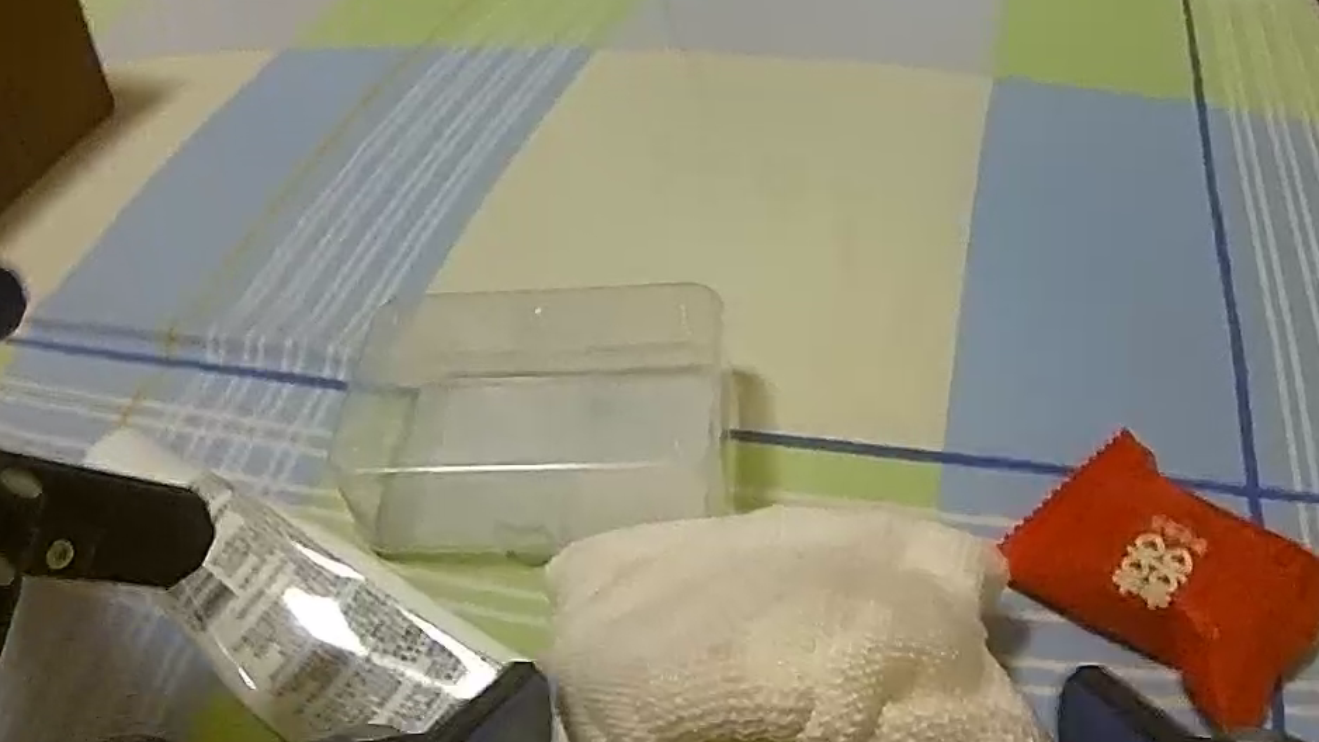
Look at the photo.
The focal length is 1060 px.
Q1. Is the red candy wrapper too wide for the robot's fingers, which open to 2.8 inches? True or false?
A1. False

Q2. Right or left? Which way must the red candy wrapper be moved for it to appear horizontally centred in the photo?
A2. left

